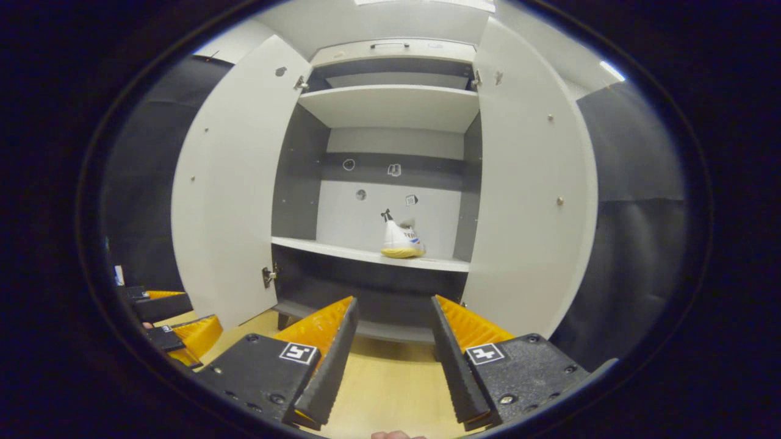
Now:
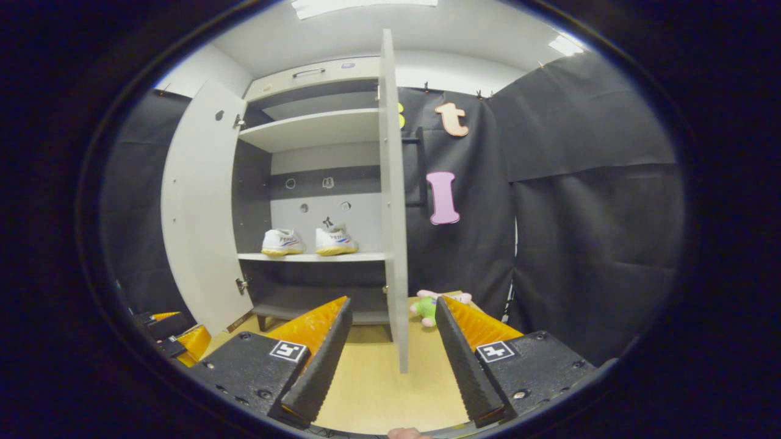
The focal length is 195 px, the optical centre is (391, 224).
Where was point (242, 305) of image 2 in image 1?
[264, 299]
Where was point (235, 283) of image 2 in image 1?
[261, 272]
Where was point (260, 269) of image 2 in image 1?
[295, 259]
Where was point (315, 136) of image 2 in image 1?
[390, 113]
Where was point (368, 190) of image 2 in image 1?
[440, 186]
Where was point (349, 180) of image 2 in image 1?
[420, 170]
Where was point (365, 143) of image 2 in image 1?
[442, 133]
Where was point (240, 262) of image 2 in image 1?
[273, 247]
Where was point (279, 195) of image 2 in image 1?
[333, 175]
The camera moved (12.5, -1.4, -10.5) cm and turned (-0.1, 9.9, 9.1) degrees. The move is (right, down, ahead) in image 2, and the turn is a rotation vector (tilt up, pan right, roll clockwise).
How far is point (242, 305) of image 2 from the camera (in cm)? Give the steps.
Match in image 1: (264, 299)
Lens distortion: too large to triangulate
Estimated depth ≈ 43.0 cm
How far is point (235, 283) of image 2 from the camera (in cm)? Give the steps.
Match in image 1: (261, 272)
Lens distortion: too large to triangulate
Estimated depth ≈ 42.6 cm
